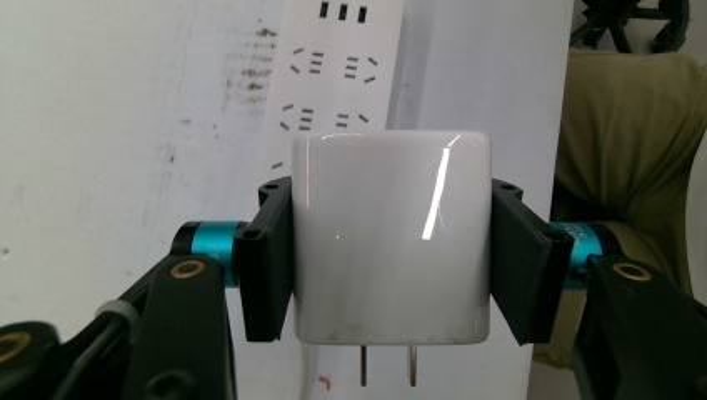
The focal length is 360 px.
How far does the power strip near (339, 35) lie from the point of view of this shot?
approximately 259 mm

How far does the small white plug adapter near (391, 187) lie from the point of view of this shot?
approximately 74 mm

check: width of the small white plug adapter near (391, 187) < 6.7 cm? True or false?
true

